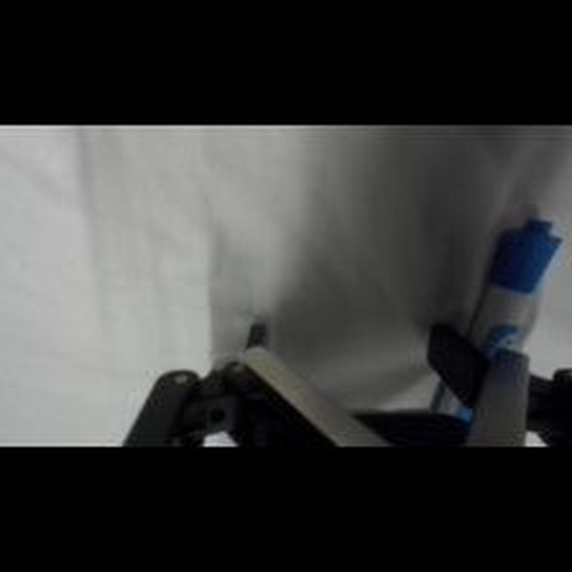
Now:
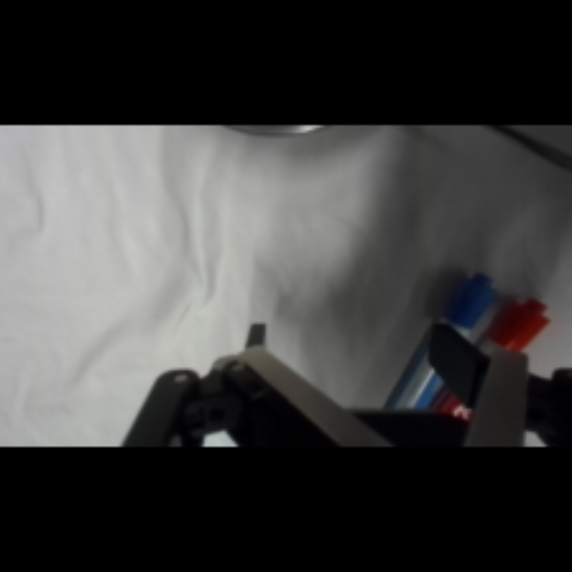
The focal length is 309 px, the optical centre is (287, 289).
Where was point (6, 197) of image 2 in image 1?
[158, 233]
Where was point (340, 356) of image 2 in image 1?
out of view
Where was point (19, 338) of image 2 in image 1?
hidden
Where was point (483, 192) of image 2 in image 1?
out of view
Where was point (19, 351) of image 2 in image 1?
hidden
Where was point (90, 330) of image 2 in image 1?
hidden
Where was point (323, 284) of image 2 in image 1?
out of view
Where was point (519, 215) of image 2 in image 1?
out of view
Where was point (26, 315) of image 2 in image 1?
hidden
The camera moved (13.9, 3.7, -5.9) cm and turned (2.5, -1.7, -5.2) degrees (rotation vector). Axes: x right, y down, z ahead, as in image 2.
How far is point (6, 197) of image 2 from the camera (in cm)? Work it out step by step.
Same point in image 1: (158, 233)
Lens distortion: small
With the camera's turn undone = (158, 233) rotated by (-2.5, 1.7, 5.2) degrees = (174, 237)
Disparity in x = 174 − 6 = 168 px
Pixels from centre = 174 − 287 = -113 px
Depth = (focal length × move right − pixels from centre × move ahead) ÷ disparity = (309 × 13.9 − (-113) × (-5.9)) ÷ 168 = (4295.1 − 666.7) ÷ 168 = 3628.4 ÷ 168 = 21.6 cm
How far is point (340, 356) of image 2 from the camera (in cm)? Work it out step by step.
Same point in image 1: out of view, so can't triangulate
Depth by eye ≈ 19.4 cm
